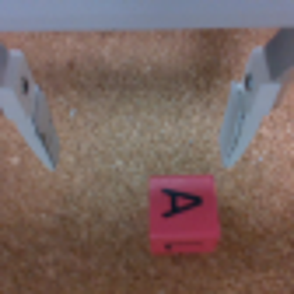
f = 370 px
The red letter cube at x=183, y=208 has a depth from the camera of 190 millimeters.
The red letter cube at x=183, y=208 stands 36 millimeters high.
